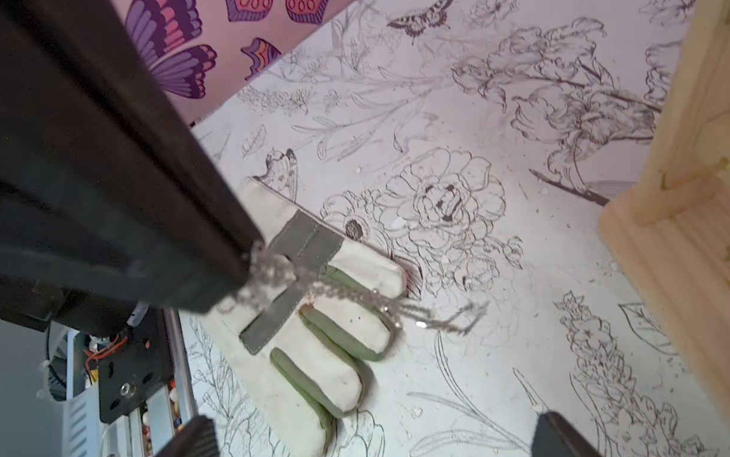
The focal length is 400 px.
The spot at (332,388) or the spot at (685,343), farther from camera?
spot at (332,388)
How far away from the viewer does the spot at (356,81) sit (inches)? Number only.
18.8
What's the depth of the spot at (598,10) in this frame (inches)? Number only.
14.9
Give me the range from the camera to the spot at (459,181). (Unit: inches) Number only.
13.7
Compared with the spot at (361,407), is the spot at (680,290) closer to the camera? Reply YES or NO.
YES
